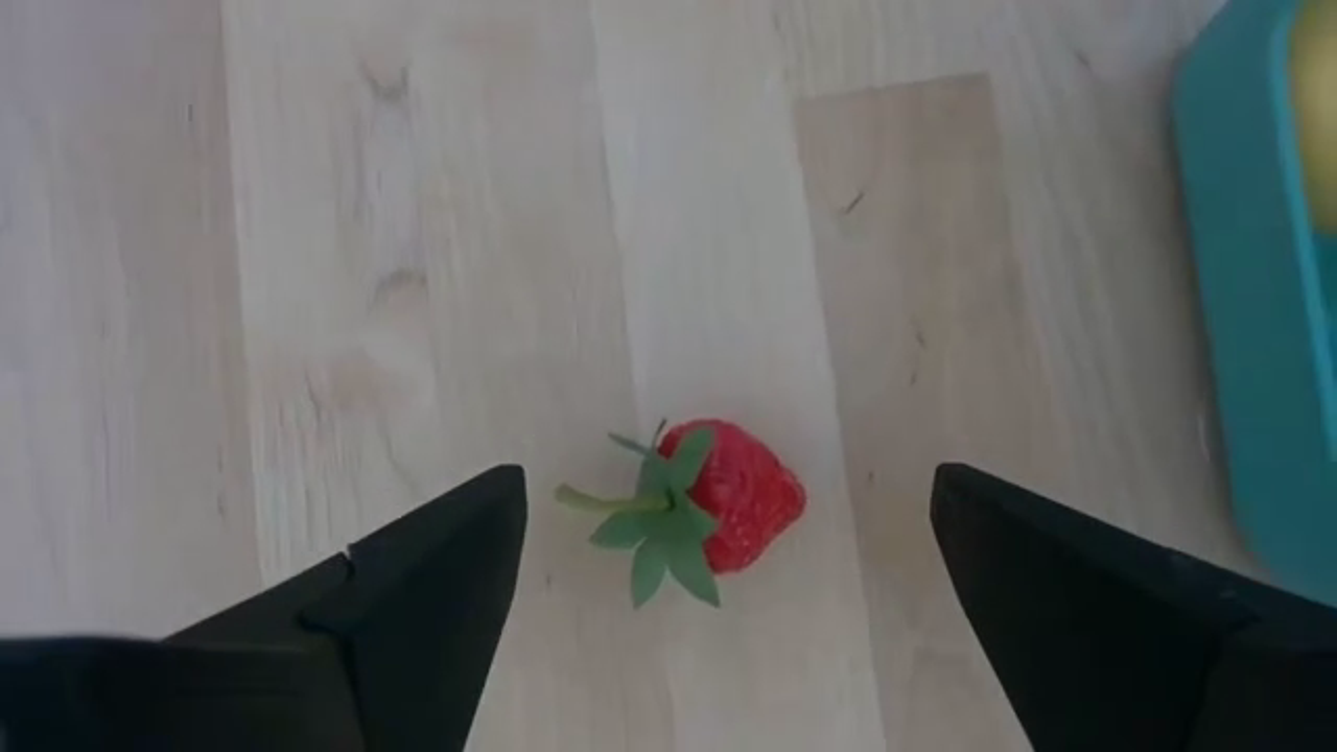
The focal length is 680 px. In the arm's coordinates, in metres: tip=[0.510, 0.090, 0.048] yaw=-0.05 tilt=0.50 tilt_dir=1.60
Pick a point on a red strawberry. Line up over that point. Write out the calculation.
Red strawberry: pixel (721, 498)
Spot straight below the gripper: (732, 498)
Offset right in the picture ≈ -0.002 m
Offset up in the picture ≈ 0.000 m
Picture right, in the arm's axes = (cos(yaw), sin(yaw)) = (cos(-0.05), sin(-0.05)) = (0.999, -0.050)
Picture up, in the arm's axes = (-sin(yaw), cos(yaw)) = (0.050, 0.999)
Move = offset right × picture right + offset up × picture up = -0.002 × (0.999, -0.050) + 0.000 × (0.050, 0.999) = (-0.002, 0.000) m
Target = tip + move = (0.510, 0.090) + (-0.002, 0.000) = (0.508, 0.090) m
Length of the move = √((-0.002)² + 0.000²) = 0.002 m
Lined up before the move (within 0.02 m)? 0.002 < 0.02, so yes
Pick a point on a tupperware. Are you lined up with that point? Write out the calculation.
Tupperware: pixel (1254, 314)
Spot straight below the gripper: (732, 498)
Offset right in the picture ≈ 0.103 m
Offset up in the picture ≈ 0.034 m
Picture right, in the arm's axes = (cos(yaw), sin(yaw)) = (cos(-0.05), sin(-0.05)) = (0.999, -0.050)
Picture up, in the arm's axes = (-sin(yaw), cos(yaw)) = (0.050, 0.999)
Move = offset right × picture right + offset up × picture up = 0.103 × (0.999, -0.050) + 0.034 × (0.050, 0.999) = (0.105, 0.029) m
Target = tip + move = (0.510, 0.090) + (0.105, 0.029) = (0.615, 0.119) m
Length of the move = √(0.105² + 0.029²) = 0.109 m
Lined up (within 0.02 m)? 0.109 ≥ 0.02, so no
